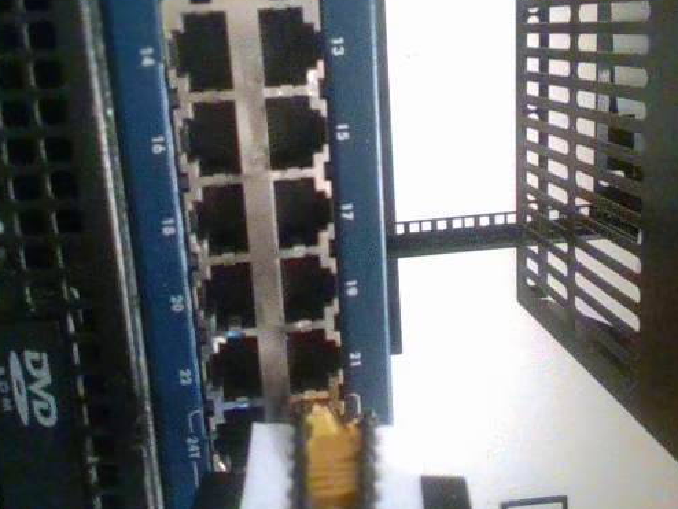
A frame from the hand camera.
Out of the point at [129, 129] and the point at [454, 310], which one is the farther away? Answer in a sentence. Depth comparison of the point at [129, 129] and the point at [454, 310]: the farther is the point at [454, 310].
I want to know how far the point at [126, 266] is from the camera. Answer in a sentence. The distance between the camera and the point at [126, 266] comes out to 13.7 centimetres.
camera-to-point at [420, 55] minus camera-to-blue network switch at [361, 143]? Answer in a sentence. Relative to the camera, the point at [420, 55] is deeper than the blue network switch at [361, 143] by 274.5 centimetres.
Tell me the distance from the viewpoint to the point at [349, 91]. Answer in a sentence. The point at [349, 91] is at a depth of 14.0 centimetres.
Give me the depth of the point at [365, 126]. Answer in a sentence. From the viewpoint of this photo, the point at [365, 126] is 14.2 centimetres away.
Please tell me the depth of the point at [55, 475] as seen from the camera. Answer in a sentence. From where the picture was taken, the point at [55, 475] is about 14.0 centimetres away.
